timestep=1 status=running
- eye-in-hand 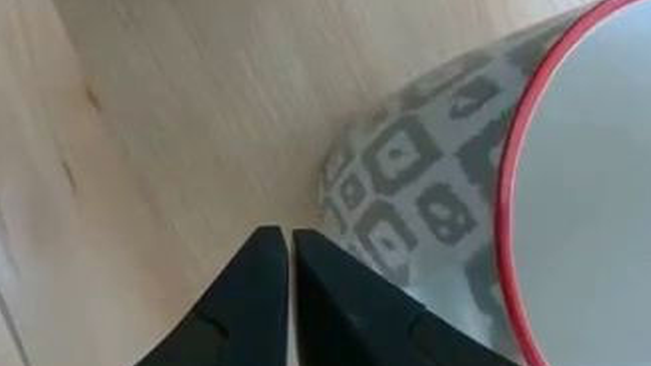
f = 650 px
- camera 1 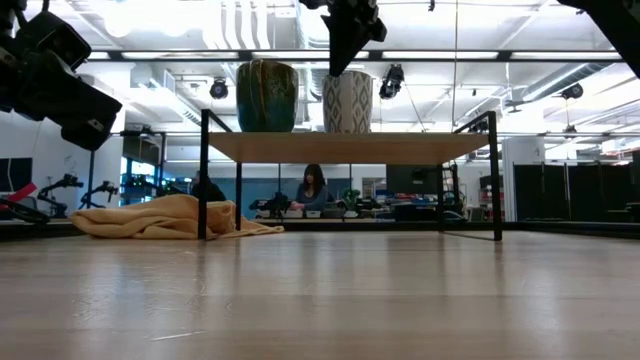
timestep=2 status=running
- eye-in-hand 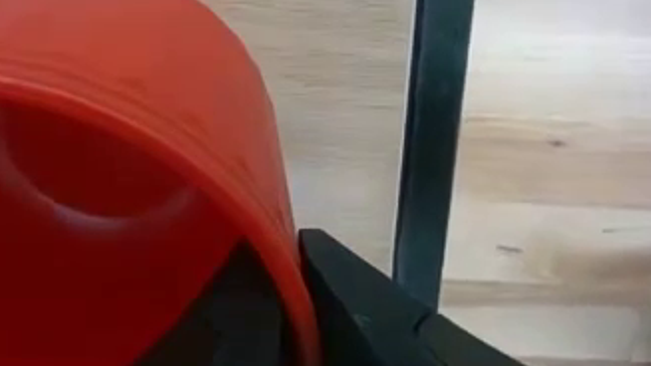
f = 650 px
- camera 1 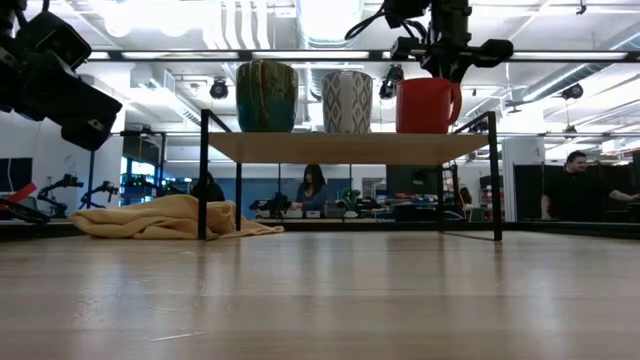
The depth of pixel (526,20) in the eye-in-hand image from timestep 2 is 13.1 inches.
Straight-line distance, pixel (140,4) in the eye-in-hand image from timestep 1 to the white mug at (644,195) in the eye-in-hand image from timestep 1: 5.6 inches.
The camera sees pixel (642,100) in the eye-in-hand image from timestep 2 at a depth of 13.9 inches.
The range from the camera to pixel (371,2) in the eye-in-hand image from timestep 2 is 6.6 inches.
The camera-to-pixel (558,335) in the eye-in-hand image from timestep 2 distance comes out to 15.5 inches.
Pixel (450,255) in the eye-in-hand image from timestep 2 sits 14.7 inches from the camera.
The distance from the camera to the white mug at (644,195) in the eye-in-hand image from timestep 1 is 4.8 inches.
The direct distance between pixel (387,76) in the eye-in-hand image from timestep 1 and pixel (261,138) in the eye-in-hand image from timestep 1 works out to 1.9 inches.
